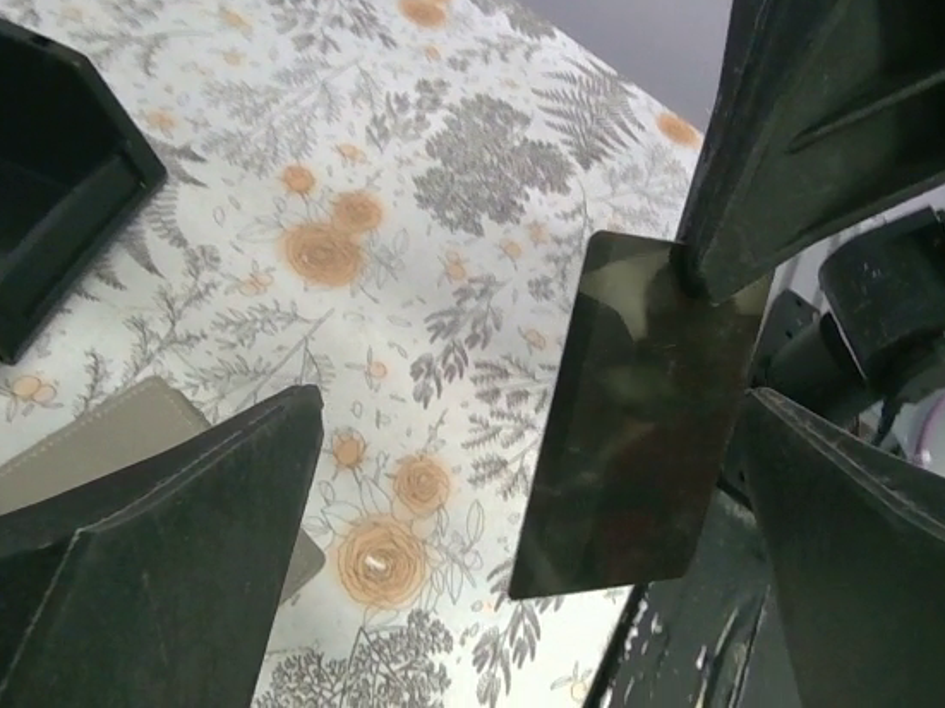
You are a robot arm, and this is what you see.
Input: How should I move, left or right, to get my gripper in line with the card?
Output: right
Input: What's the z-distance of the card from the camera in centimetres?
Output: 17
